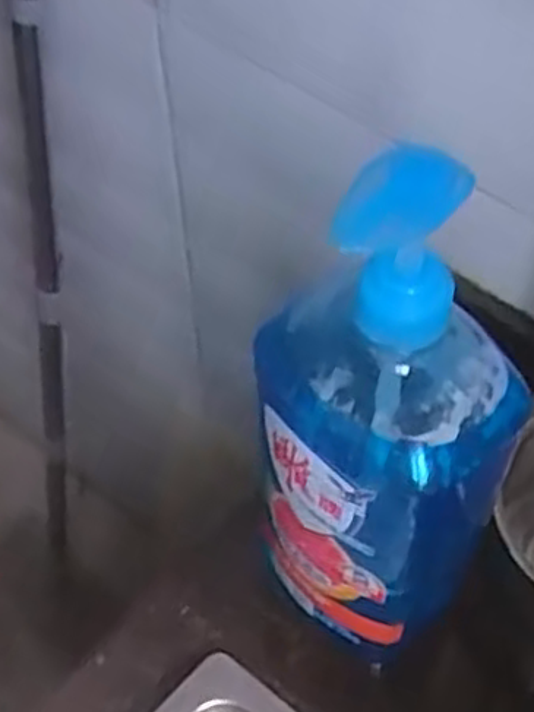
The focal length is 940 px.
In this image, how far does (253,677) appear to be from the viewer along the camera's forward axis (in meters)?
0.49

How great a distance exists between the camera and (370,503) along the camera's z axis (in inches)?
14.50

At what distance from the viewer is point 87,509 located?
4.606ft

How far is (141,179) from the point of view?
2.663 ft

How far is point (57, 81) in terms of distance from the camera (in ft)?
2.72

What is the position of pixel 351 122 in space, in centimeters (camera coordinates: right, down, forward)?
(5.2, -13.8, 59.2)

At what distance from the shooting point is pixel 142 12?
0.68 meters

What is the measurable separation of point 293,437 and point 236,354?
0.49 m

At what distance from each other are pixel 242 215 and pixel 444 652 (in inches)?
14.78

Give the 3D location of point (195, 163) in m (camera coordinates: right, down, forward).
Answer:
(-0.051, -0.140, 0.739)

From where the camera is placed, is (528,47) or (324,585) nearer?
(324,585)

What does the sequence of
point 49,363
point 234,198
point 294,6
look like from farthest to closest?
1. point 49,363
2. point 234,198
3. point 294,6

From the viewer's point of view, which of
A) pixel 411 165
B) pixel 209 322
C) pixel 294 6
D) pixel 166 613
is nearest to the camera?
pixel 411 165

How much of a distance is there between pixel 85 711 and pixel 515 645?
23.7 cm

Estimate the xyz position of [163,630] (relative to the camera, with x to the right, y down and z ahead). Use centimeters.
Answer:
(-5.7, 15.0, 50.7)

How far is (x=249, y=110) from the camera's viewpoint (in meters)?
0.66

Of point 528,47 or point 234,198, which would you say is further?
point 234,198

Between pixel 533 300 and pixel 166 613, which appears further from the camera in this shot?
pixel 533 300

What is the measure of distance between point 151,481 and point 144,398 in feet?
0.58

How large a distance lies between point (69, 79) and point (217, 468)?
1.428ft

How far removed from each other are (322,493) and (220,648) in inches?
6.26

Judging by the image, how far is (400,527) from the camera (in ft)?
1.21

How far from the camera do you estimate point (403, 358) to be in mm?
345
